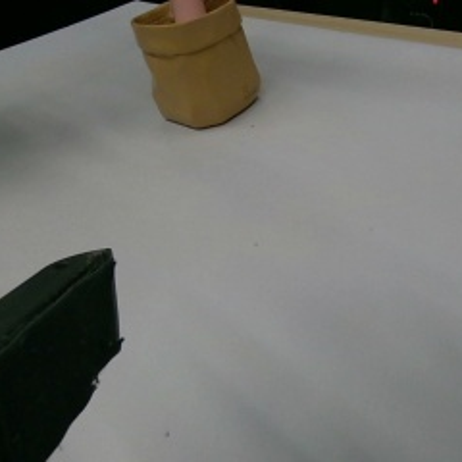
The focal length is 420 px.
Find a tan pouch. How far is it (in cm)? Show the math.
Location: (199, 56)
Edges: (153, 75), (247, 47)
Size in pixels = √((247 - 153)² + (75 - 47)²) = 98 px
Actual size ≈ 7.2 cm
Distance from the camera = focal length · actual size / size in pixels = 420 · 7.2 / 98 = 30.9 cm
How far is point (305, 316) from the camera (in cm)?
18.1
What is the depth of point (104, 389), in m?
0.169
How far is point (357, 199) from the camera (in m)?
0.233
